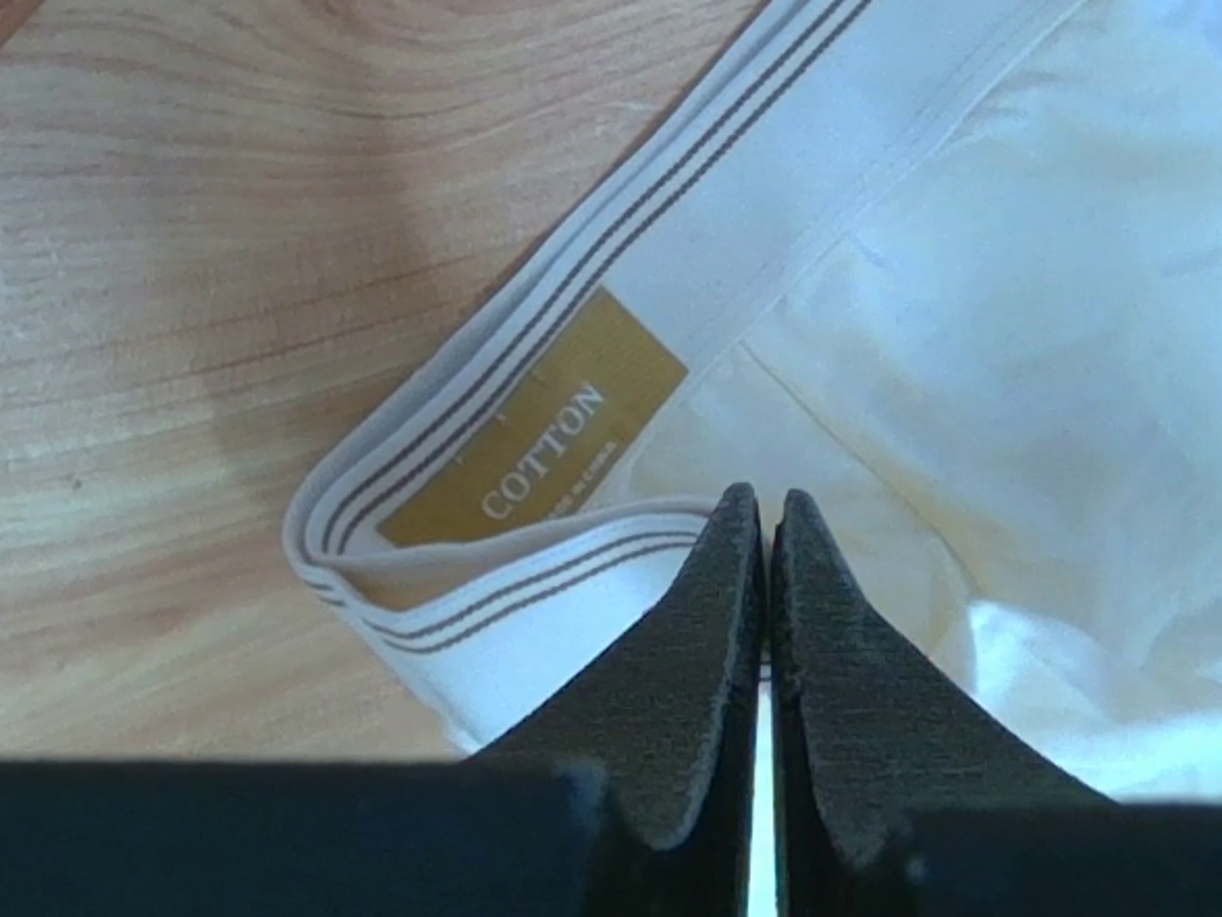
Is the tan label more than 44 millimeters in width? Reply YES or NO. NO
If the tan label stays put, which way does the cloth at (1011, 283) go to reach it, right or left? left
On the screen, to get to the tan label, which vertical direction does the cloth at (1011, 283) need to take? down
